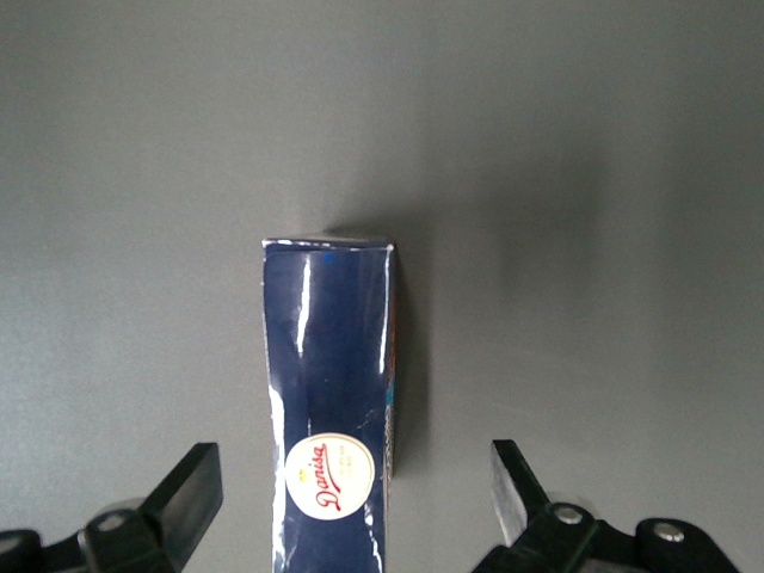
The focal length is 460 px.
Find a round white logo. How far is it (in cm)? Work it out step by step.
Position in the image: (332, 474)
Edge pixels: (285, 476), (374, 476)
Size in the image = 374 - 285 = 89 px
Actual size: about 2.9 cm
Depth = focal length * actual size / size in the image = 460 * 2.9 / 89 = 15.0 cm
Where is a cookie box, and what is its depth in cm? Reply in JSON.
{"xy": [332, 418], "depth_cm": 14.6}
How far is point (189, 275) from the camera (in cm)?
26.6
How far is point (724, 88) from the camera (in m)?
0.25
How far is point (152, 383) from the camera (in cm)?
27.6
